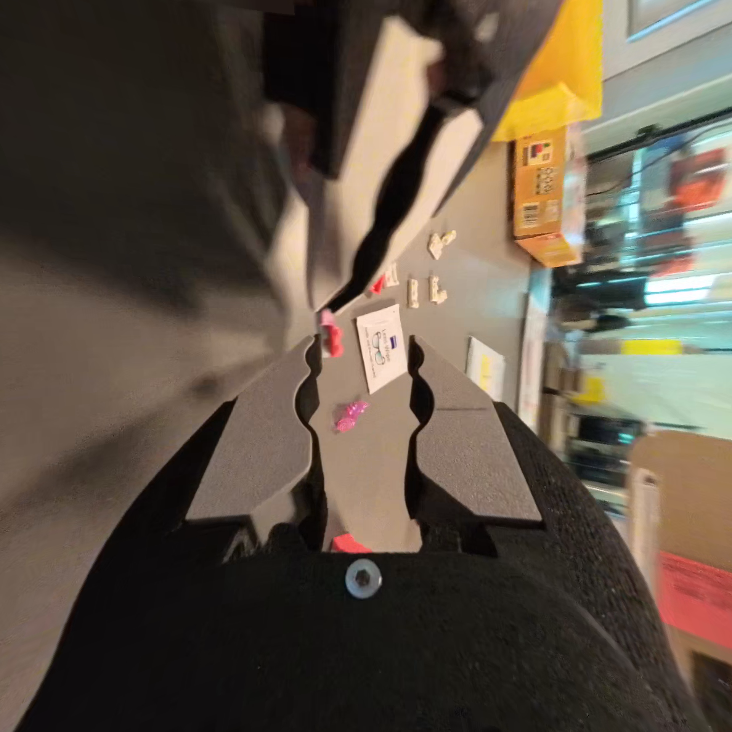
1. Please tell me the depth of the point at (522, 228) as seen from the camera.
0.428 m
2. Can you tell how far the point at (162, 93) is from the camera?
0.118 m
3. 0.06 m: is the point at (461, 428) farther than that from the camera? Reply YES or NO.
YES
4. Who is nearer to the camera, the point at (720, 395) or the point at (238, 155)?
The point at (238, 155)
